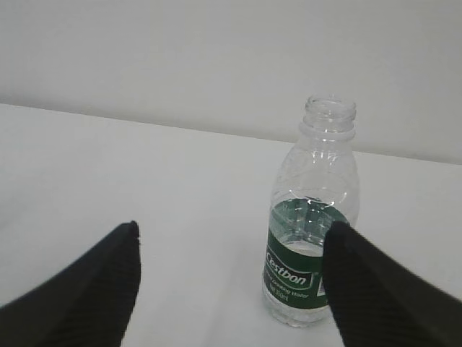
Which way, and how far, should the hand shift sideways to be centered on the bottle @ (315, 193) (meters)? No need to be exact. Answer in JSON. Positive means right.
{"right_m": 0.05}
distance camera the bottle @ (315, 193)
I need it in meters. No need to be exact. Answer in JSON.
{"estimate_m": 0.22}
